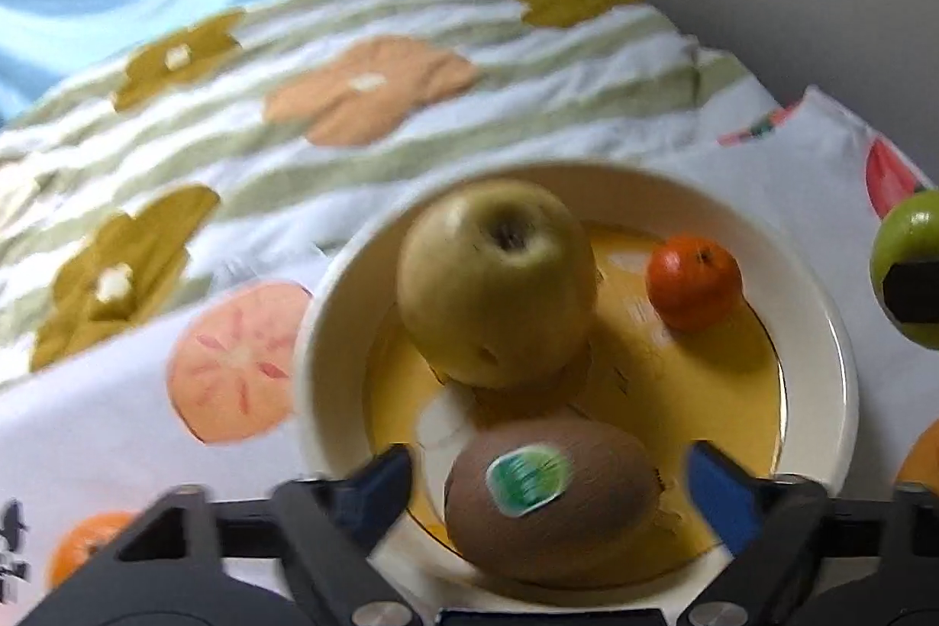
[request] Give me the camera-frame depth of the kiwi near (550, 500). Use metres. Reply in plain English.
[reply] The depth of the kiwi near (550, 500) is 0.149 metres.
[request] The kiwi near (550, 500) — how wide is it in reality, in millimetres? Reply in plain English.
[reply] The kiwi near (550, 500) measures 62 millimetres across.
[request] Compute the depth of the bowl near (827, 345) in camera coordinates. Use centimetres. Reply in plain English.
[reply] The range from the camera to the bowl near (827, 345) is 19.5 centimetres.
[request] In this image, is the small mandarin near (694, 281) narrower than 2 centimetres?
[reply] No
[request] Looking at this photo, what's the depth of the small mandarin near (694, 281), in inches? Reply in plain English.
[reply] In camera coordinates, the small mandarin near (694, 281) has a depth of 8.3 inches.
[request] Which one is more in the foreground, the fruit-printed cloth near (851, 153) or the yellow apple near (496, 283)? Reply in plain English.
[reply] Out of the fruit-printed cloth near (851, 153) and the yellow apple near (496, 283), closest to the camera is the yellow apple.
